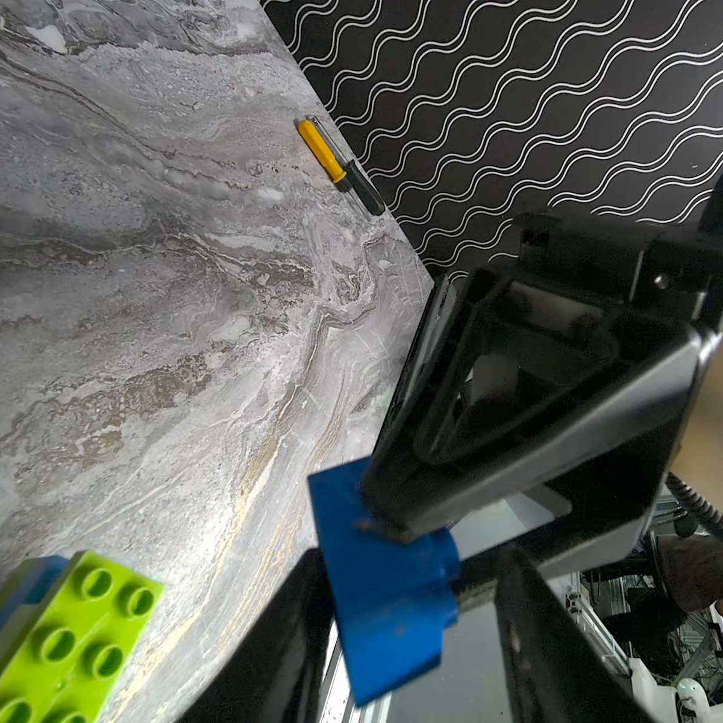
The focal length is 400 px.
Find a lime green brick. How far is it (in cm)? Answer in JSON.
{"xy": [74, 643], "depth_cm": 12.5}
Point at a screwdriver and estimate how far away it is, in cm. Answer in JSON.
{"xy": [355, 176], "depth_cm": 54.1}
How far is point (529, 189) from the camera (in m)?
0.59
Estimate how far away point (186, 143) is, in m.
0.35
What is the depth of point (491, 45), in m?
0.51
